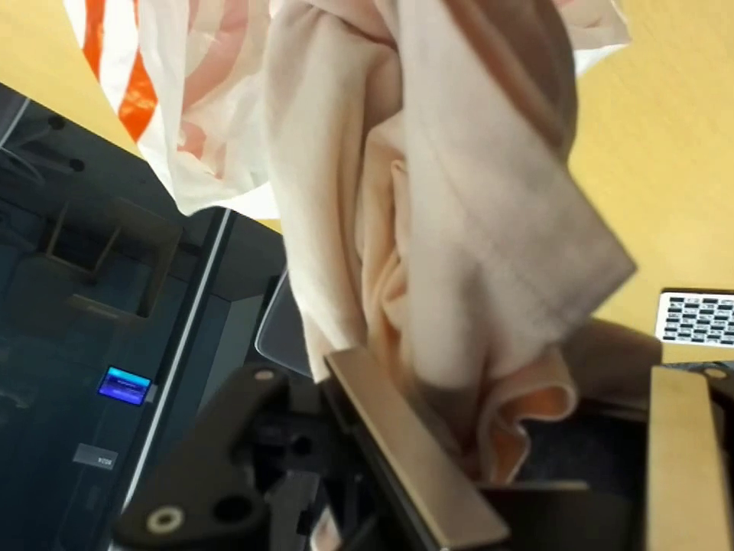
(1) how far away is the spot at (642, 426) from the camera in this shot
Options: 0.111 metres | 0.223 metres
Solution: 0.111 metres
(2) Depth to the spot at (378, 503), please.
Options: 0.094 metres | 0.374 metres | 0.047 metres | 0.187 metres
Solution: 0.094 metres
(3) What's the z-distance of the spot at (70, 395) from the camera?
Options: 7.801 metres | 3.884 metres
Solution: 3.884 metres
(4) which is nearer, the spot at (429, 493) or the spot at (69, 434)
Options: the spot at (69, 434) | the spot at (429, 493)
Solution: the spot at (429, 493)
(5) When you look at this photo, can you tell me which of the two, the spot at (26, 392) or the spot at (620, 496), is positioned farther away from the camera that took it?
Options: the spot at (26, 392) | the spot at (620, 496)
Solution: the spot at (26, 392)
